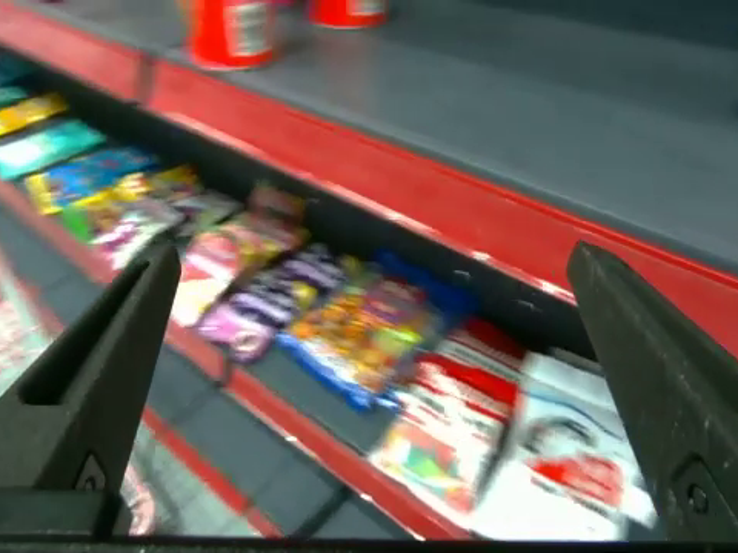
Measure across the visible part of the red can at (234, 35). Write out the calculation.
True span ≈ 5.9 cm
Edges: (191, 35), (272, 35)
Span in the image = 272 - 191 = 81 px
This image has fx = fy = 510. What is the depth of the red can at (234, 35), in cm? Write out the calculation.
Distance from the camera = focal length × true span / span in the image = 510 × 5.9 / 81 = 37.1 cm
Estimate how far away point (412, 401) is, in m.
0.624
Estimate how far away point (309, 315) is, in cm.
72.0
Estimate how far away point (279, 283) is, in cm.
79.7
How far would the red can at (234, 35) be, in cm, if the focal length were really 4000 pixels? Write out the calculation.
Distance from the camera = focal length × true span / span in the image = 4000 × 5.9 / 81 = 291.4 cm
